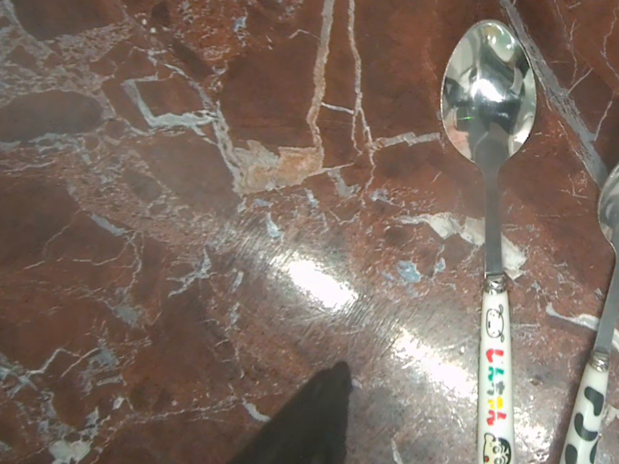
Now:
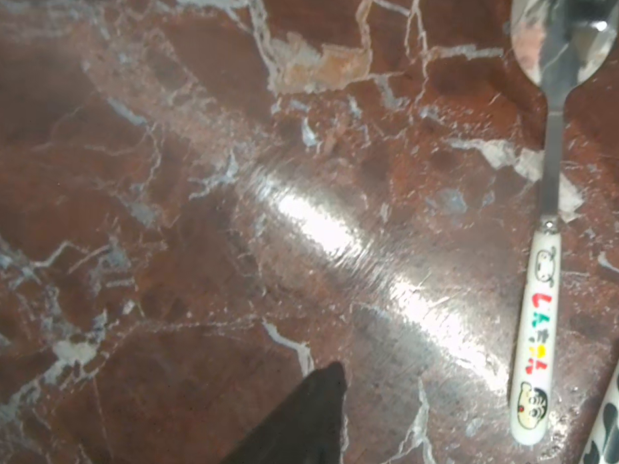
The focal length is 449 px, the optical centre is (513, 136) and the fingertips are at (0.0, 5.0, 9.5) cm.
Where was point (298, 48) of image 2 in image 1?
[257, 153]
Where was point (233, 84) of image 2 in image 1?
[202, 190]
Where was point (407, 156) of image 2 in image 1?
[362, 236]
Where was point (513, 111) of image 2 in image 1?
[454, 185]
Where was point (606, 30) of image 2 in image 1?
[520, 115]
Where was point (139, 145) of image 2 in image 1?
[121, 253]
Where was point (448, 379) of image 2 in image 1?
[419, 437]
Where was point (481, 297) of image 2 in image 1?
[442, 357]
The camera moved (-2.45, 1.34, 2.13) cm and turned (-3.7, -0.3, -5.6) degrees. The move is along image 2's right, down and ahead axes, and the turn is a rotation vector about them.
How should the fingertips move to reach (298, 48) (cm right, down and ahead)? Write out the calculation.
Same point in image 1: (257, 153)
Lens distortion: small, but non-square pixels can throw off triangulation
Depth ≈ 15.4 cm
Right of the camera ≈ -7.4 cm
Down from the camera ≈ -2.8 cm
Offset = (right, down, depth) − fingertips = (-7.4, -2.8, 15.4) − (0.0, 5.0, 9.5) = (-7.4, -7.8, 5.9) cm
Would closing now pinch that exact spot? no
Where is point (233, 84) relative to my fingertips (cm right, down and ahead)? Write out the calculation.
Same point in image 1: (202, 190)
Lens distortion: small, but non-square pixels can throw off triangulation
Depth ≈ 15.4 cm
Right of the camera = (x − centre x) × depth / focal length = (233 − 513) × 15.4 / 449 = -9.6 cm
Down from the camera = (y − centre y) × depth / focal length = (84 − 136) × 15.4 / 449 = -1.8 cm
Offset = (right, down, depth) − fingertips = (-9.6, -1.8, 15.4) − (0.0, 5.0, 9.5) = (-9.6, -6.8, 5.9) cm
Would closing now pinch that exact spot? no
